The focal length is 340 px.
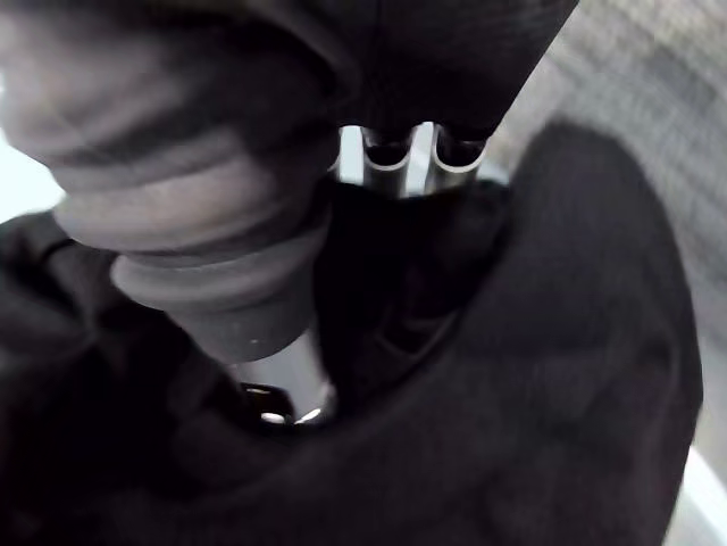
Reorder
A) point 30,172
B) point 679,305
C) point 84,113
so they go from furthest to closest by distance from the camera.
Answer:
point 30,172 → point 679,305 → point 84,113

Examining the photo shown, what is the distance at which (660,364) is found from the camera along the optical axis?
97mm

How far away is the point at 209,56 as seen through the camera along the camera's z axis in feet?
0.104

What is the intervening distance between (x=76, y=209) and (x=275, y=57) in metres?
0.030

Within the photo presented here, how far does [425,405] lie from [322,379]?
0.028 m

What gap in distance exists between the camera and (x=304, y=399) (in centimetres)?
7.7

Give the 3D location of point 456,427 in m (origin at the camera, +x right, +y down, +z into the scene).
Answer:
(0.025, 0.035, 0.086)

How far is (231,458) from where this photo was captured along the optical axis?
0.084 m

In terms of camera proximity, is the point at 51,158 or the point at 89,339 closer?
the point at 51,158

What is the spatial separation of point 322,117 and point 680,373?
0.122m

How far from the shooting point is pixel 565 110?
27.7 centimetres

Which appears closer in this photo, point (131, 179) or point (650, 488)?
point (131, 179)

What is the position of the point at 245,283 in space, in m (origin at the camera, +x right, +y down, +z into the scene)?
(-0.016, 0.000, 0.050)

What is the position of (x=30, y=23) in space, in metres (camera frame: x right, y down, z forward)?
(-0.034, -0.028, 0.035)

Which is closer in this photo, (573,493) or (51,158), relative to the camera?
(51,158)

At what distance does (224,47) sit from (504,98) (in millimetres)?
55

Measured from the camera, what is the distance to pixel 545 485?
0.279 feet

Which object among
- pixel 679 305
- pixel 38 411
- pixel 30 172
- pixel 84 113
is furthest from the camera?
pixel 30 172

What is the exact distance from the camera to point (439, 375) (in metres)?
0.090

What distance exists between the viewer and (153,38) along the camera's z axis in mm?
30

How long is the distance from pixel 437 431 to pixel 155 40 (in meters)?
0.089

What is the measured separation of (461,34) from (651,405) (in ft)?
0.346

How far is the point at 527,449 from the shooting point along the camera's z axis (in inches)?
3.43
